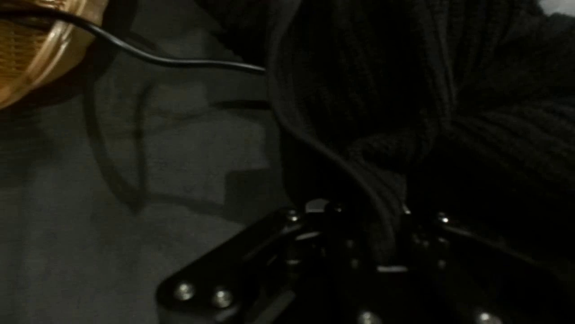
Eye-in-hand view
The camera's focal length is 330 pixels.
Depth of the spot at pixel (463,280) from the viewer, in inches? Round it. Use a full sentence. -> The range from the camera to the spot at pixel (463,280) is 3 in.
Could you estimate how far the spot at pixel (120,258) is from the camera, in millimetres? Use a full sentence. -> Looking through the camera, the spot at pixel (120,258) is about 215 mm away.
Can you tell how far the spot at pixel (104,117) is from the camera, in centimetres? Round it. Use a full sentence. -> Along the camera's viewing axis, the spot at pixel (104,117) is 22 cm out.
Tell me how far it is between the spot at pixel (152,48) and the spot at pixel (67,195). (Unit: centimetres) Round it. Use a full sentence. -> Measured point to point, the spot at pixel (152,48) and the spot at pixel (67,195) are 12 cm apart.
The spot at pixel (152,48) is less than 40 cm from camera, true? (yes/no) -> Yes.
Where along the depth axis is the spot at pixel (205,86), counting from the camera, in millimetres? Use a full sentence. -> From the viewpoint of this photo, the spot at pixel (205,86) is 203 mm away.
